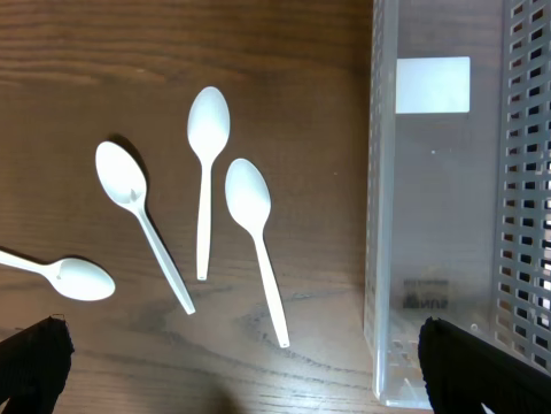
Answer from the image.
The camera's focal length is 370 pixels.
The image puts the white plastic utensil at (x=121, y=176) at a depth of 32.5 cm.
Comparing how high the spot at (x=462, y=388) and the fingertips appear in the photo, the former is lower.
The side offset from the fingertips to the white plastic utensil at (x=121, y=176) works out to 10.4 cm left.
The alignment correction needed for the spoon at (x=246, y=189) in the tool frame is 0.5 cm right and 5.6 cm down.
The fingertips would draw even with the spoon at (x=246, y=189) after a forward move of 22.7 cm.
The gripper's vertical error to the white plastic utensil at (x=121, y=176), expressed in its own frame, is 4.7 cm down.
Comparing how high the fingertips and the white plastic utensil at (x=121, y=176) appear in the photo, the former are lower.
